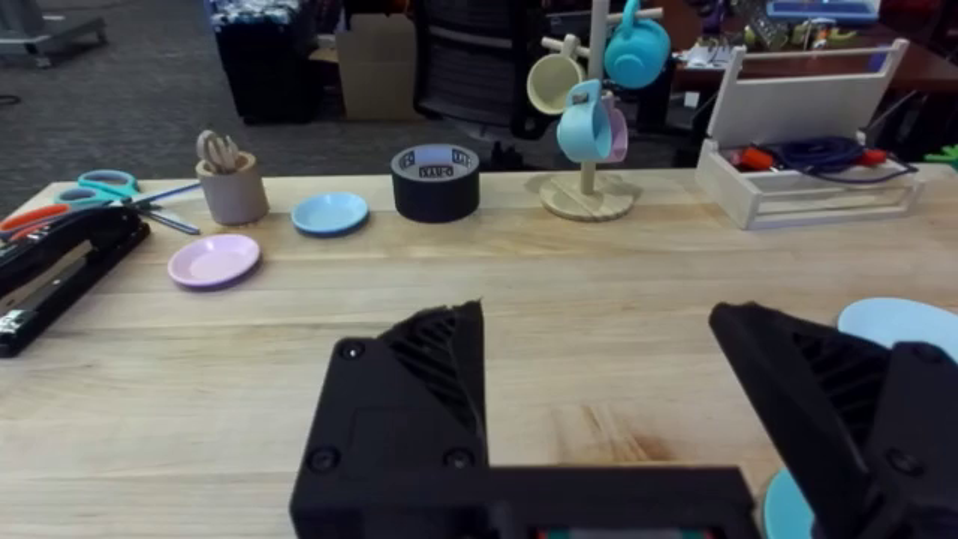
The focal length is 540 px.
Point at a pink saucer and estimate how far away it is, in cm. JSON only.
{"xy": [211, 262], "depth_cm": 51.2}
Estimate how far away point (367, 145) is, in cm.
281.9
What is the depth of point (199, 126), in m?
3.146
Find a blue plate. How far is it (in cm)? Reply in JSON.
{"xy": [331, 214], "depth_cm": 58.0}
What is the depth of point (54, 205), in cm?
58.9
